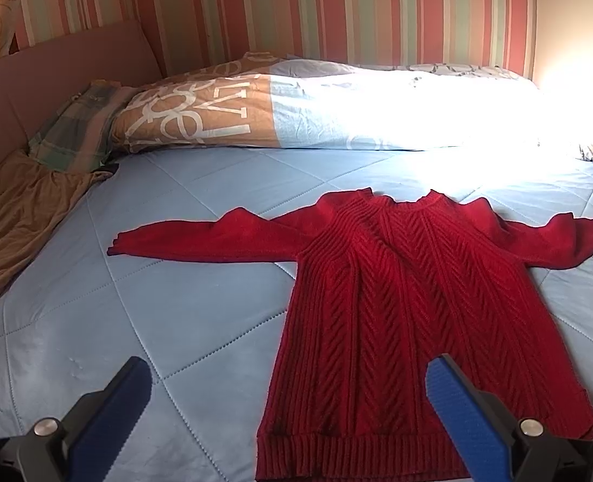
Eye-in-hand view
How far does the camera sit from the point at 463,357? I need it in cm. 36.3 centimetres.
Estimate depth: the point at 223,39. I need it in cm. 158.2 centimetres.
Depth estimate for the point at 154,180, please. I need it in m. 0.854 metres.
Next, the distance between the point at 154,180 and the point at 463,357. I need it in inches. 32.9 inches.
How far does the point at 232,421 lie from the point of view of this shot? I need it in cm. 33.3 centimetres.
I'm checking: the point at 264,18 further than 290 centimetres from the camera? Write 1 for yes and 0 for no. 0
